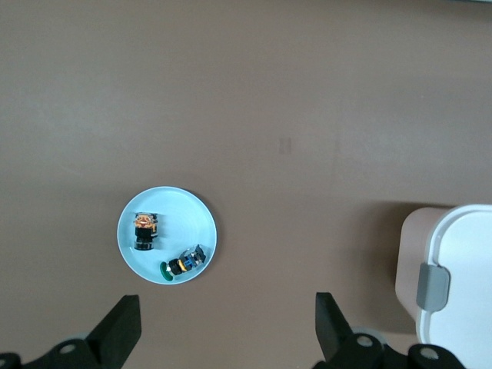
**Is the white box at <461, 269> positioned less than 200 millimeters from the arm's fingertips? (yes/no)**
no

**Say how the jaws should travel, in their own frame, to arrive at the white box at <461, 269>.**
303 millimeters right, 71 millimeters down, 237 millimeters forward

